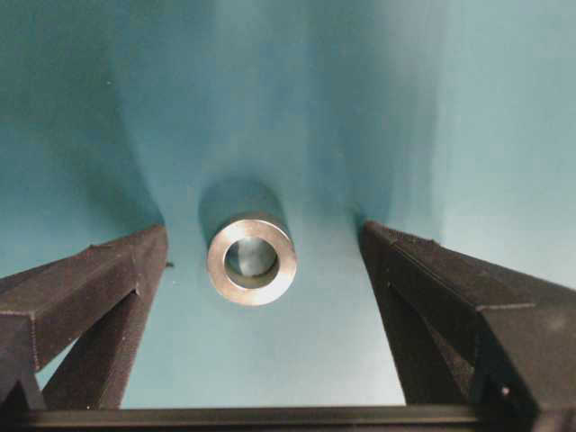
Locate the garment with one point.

I don't see the garment anywhere in the frame.

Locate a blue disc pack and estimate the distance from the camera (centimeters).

There isn't a blue disc pack in this view.

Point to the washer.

(x=253, y=293)

